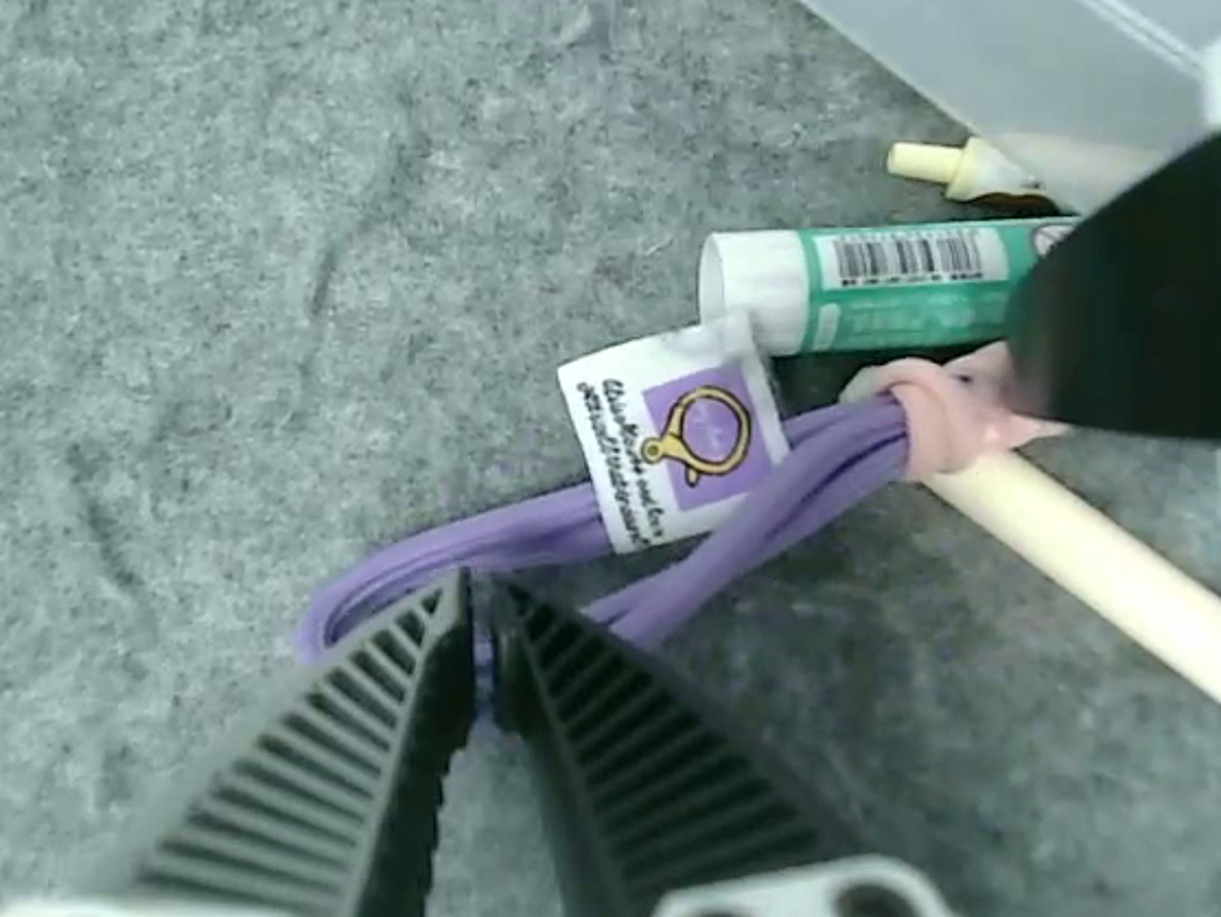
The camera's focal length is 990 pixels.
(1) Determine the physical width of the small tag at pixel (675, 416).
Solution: 2.9 centimeters
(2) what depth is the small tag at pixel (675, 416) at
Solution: 14.6 centimeters
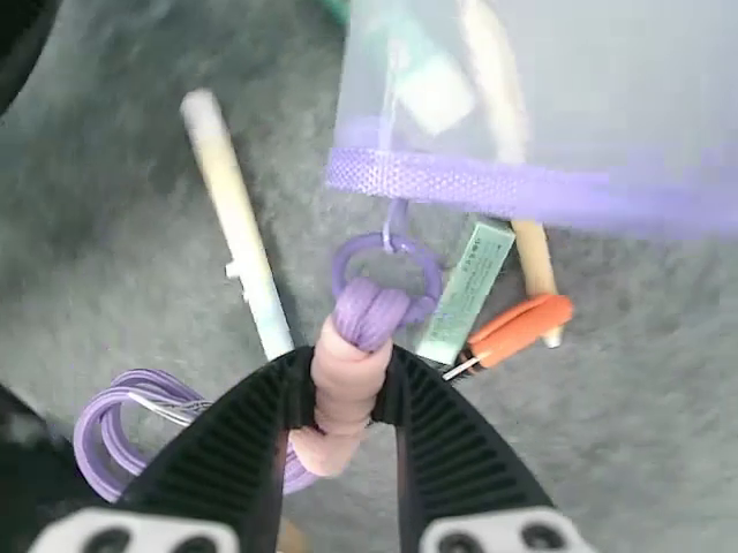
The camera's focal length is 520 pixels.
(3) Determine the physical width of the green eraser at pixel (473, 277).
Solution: 1.6 centimeters
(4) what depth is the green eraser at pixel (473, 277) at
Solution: 19.8 centimeters
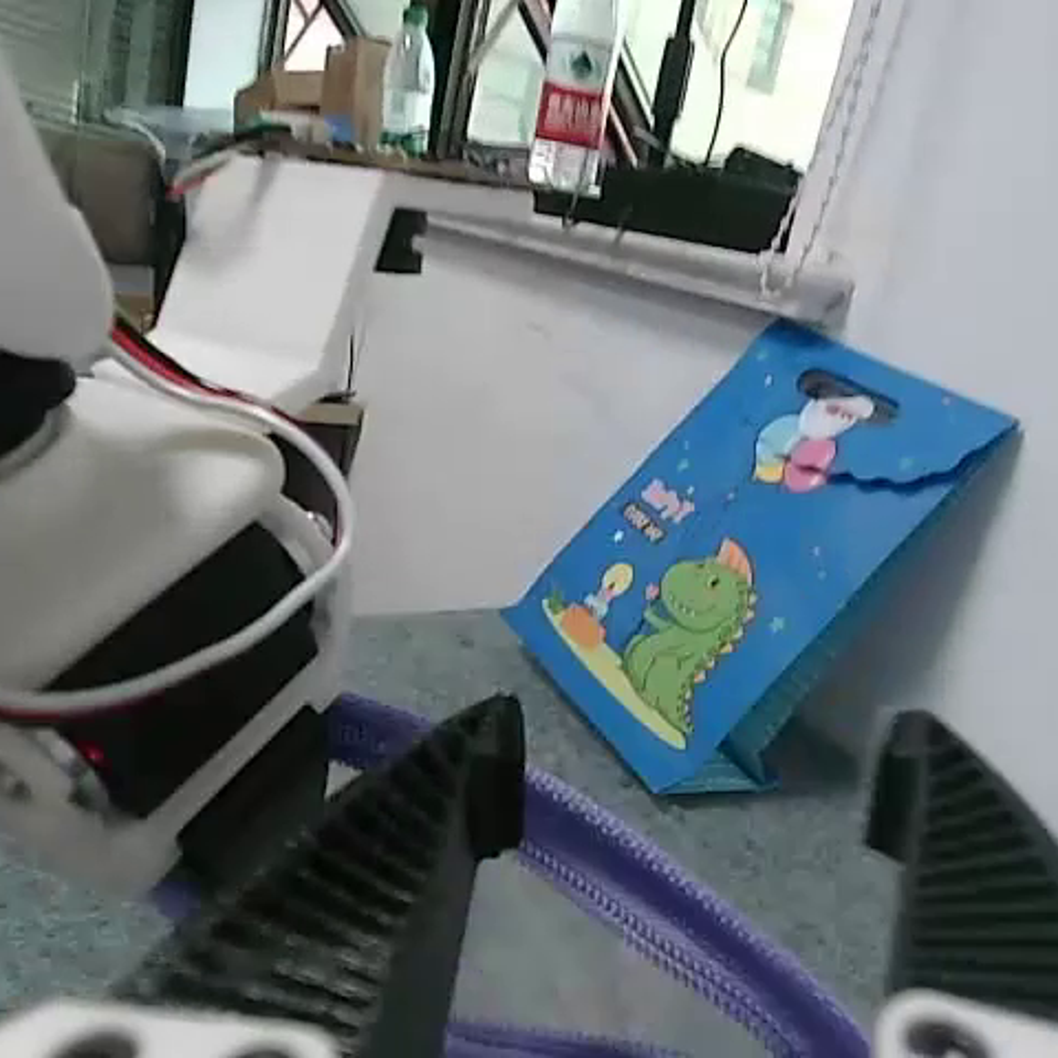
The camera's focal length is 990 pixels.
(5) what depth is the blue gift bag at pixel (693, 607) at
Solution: 53.8 centimeters
